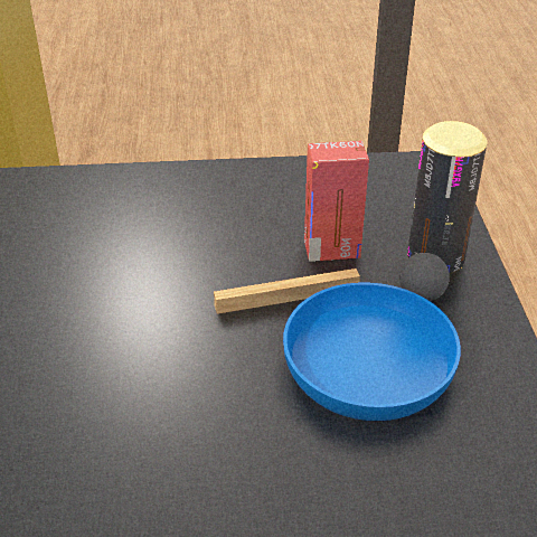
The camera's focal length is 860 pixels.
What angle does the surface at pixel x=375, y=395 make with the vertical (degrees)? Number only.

90

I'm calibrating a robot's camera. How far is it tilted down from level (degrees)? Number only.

40

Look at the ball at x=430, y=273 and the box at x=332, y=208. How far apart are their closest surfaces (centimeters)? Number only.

5.1

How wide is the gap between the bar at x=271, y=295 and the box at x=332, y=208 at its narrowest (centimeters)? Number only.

3.3

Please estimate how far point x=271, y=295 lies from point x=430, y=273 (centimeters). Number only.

13.7

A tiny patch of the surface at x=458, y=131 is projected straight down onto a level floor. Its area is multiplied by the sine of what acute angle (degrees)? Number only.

90

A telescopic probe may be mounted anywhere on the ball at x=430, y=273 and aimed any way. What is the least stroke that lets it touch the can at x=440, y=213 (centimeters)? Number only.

0.7

